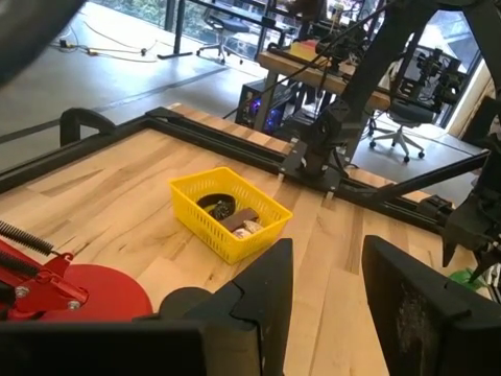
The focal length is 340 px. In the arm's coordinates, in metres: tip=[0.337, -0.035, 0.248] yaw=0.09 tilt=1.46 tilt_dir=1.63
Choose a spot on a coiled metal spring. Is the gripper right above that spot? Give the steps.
Coiled metal spring: pixel (12, 235)
Where the gripper would land: below the image
Offset right in the image ≈ -0.197 m
Offset up in the image ≈ 0.120 m
Image right, in the arm's axes = (cos(yaw), sin(yaw)) = (cos(0.09), sin(0.09)) = (0.996, 0.090)
Image up, in the arm's axes = (-sin(yaw), cos(yaw)) = (-0.090, 0.996)
Move = offset right × image right + offset up × image up = -0.197 × (0.996, 0.090) + 0.120 × (-0.090, 0.996) = (-0.207, 0.102) m
Target = tip + move = (0.337, -0.035) + (-0.207, 0.102) = (0.130, 0.067) m
Length of the move = √((-0.207)² + 0.102²) = 0.231 m
Lined up (within 0.02 m)? 0.231 ≥ 0.02, so no
